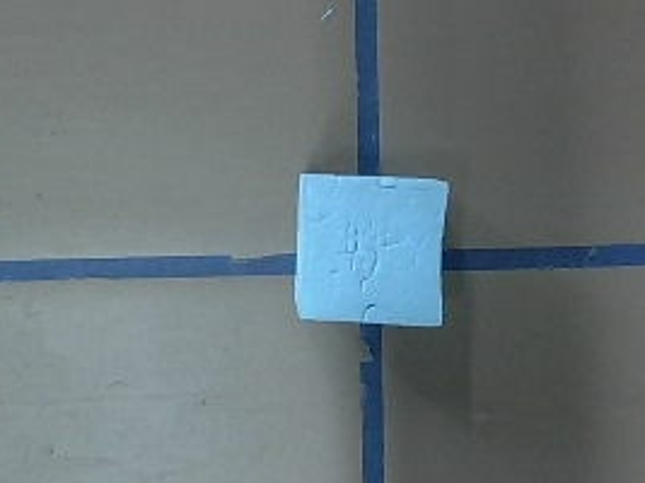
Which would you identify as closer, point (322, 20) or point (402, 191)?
point (402, 191)

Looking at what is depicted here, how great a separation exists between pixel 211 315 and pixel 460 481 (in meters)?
0.139

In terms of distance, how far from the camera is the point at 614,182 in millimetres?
517

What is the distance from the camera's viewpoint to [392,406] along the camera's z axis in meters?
0.524

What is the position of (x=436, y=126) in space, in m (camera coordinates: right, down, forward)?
(0.051, -0.052, 0.513)

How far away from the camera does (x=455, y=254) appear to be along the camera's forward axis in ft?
1.700

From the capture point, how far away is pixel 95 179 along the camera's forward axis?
512 mm

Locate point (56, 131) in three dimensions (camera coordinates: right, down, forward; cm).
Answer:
(-12.3, -5.1, 50.9)

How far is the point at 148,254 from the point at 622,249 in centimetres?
21.6

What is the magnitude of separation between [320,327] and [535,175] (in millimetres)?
120

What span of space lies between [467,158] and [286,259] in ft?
0.311

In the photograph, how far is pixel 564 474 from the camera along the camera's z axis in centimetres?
52.8

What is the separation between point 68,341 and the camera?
51.7cm

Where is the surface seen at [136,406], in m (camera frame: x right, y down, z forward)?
(-0.087, 0.077, 0.521)

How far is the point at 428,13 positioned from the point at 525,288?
0.436ft

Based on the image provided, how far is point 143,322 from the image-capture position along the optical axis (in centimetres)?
51.8

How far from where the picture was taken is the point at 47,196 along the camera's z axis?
51.2 centimetres

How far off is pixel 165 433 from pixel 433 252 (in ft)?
0.525

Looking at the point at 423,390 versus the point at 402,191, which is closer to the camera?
the point at 402,191

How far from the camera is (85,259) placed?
0.514 metres
